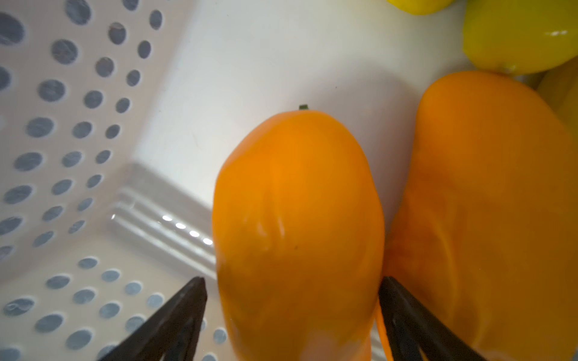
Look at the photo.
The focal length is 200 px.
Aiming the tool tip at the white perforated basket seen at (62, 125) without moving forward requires ten centimetres to the left and seven centimetres up.
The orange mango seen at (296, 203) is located five centimetres from the end effector's fingertips.
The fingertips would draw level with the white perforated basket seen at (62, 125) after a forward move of two centimetres.
